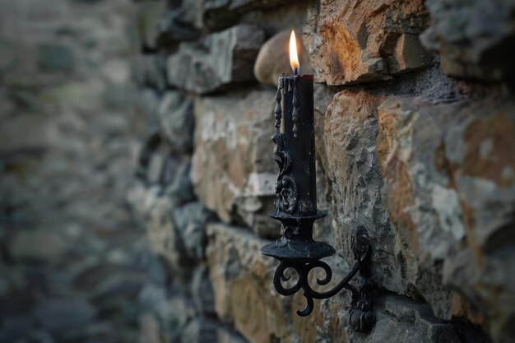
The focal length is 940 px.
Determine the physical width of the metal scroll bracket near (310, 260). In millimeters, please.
120 millimeters
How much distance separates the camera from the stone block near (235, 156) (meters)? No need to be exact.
1.45 meters
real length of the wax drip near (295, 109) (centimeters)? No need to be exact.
7 centimeters
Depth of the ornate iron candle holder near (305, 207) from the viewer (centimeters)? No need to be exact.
104 centimeters
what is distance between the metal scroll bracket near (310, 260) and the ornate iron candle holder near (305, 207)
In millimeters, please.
59 millimeters
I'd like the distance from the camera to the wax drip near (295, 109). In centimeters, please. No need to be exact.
102 centimeters
